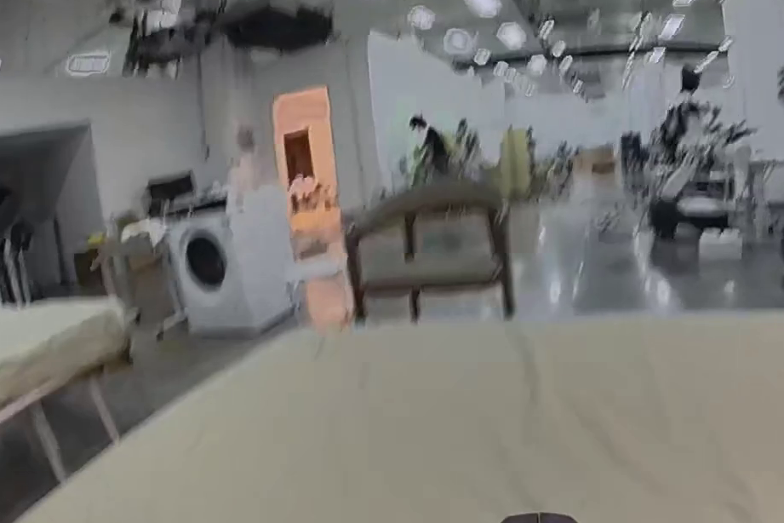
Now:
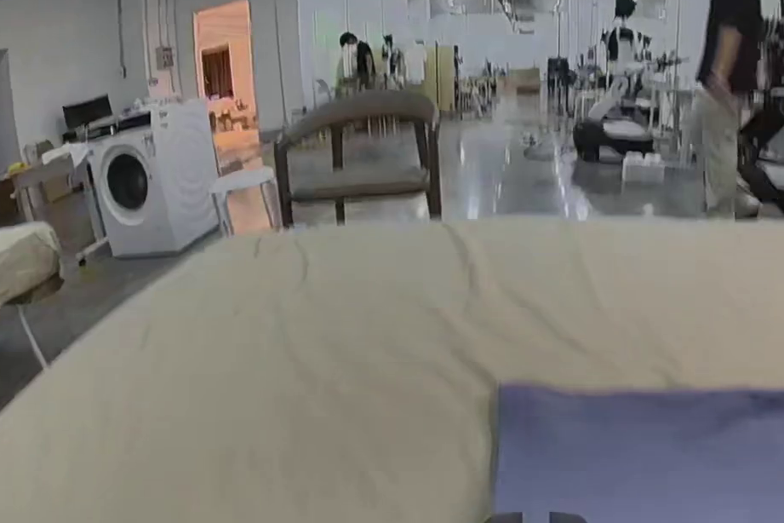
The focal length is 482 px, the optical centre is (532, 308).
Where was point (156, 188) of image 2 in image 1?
[233, 270]
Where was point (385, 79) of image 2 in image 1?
[460, 163]
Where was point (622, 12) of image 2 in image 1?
[688, 85]
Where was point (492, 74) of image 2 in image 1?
[567, 154]
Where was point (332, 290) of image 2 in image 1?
[389, 399]
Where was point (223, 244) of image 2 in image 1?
[291, 337]
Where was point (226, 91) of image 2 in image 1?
[308, 172]
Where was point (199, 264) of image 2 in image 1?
[263, 361]
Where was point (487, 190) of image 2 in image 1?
[568, 270]
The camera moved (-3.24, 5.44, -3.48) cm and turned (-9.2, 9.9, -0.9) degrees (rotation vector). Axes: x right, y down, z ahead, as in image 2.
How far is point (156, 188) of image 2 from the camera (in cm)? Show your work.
In image 1: (233, 270)
Lens distortion: too large to triangulate
Estimated depth: about 204.4 cm
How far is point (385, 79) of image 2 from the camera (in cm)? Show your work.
In image 1: (460, 163)
Lens distortion: too large to triangulate
Estimated depth: about 647.6 cm
